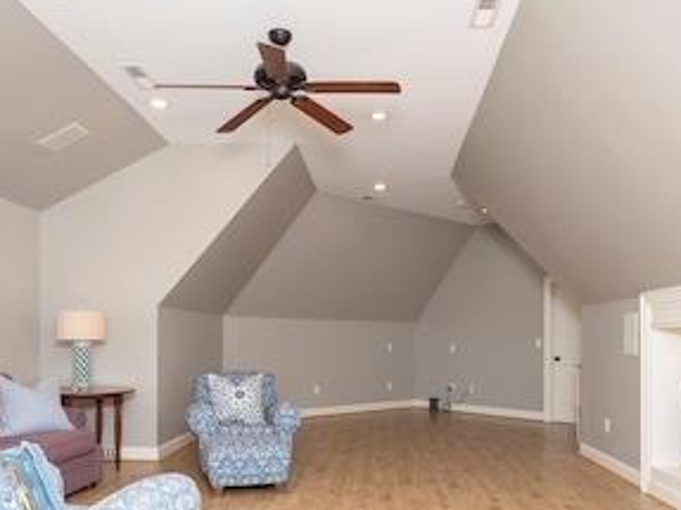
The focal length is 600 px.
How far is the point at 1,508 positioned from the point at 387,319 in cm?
844

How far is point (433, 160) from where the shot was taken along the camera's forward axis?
233 inches

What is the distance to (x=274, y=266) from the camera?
7.82 meters

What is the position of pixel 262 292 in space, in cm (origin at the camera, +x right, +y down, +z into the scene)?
(-102, 56, 811)

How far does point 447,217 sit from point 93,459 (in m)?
5.52

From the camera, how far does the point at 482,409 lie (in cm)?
921

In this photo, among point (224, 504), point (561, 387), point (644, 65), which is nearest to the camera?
point (644, 65)

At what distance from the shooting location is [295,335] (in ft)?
29.0

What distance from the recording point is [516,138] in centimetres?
452

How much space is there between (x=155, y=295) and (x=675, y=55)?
4685 millimetres

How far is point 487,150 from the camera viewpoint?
202 inches

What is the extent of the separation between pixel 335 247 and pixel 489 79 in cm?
413

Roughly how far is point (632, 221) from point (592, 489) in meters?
2.17

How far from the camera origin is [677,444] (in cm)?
446

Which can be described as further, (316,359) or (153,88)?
(316,359)

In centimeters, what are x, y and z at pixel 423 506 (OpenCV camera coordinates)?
(61, 185, 413)

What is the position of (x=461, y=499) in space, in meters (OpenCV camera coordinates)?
(0.93, 1.88, 4.30)

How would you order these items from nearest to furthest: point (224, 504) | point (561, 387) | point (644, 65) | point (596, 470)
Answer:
point (644, 65), point (224, 504), point (596, 470), point (561, 387)

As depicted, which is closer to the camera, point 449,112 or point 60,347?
point 449,112

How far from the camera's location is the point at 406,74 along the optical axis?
4.19 meters

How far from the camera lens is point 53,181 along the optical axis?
5598mm

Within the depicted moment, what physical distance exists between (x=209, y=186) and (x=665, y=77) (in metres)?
3.98
